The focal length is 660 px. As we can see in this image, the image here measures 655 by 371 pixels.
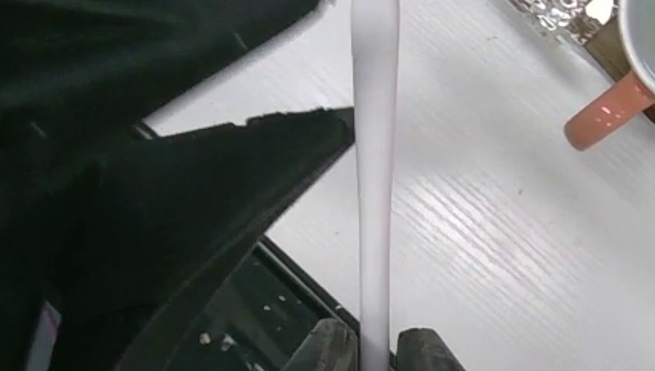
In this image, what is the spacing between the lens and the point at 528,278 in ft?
1.271

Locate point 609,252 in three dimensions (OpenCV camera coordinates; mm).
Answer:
(163, 38, 365)

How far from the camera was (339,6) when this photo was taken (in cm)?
42.3

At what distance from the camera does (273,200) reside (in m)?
0.176

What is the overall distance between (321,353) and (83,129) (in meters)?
0.062

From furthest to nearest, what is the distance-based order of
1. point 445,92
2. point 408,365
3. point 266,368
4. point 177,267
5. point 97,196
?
point 266,368
point 445,92
point 97,196
point 177,267
point 408,365

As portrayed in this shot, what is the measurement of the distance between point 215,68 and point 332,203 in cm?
29.9

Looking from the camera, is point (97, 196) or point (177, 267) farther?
point (97, 196)

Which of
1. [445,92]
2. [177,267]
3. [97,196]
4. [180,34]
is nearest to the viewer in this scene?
[180,34]

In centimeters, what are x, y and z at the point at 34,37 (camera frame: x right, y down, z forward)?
(-6.0, -3.0, 14.5)

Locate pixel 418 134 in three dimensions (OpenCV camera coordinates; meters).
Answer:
(0.057, -0.031, 0.410)

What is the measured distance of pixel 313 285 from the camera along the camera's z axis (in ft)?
1.484

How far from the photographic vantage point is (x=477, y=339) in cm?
40.5

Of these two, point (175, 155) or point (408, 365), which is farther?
point (175, 155)

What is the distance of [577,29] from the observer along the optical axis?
0.272 meters

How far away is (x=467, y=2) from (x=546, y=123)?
8.4cm

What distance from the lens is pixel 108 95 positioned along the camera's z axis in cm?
13.1

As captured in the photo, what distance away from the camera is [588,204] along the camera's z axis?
36.8 centimetres

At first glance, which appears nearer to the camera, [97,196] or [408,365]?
[408,365]

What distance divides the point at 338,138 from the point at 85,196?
0.071 m

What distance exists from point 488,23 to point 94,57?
28.7cm

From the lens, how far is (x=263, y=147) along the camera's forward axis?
189 mm

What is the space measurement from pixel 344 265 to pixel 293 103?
0.367ft
